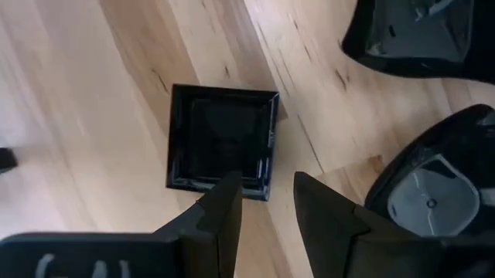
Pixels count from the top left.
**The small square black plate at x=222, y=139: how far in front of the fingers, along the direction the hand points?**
Only counting the approach direction, the small square black plate at x=222, y=139 is forward of the fingertip plane by 4.6 centimeters.

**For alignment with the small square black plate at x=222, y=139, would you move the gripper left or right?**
The small square black plate at x=222, y=139 is positioned to the gripper's left.

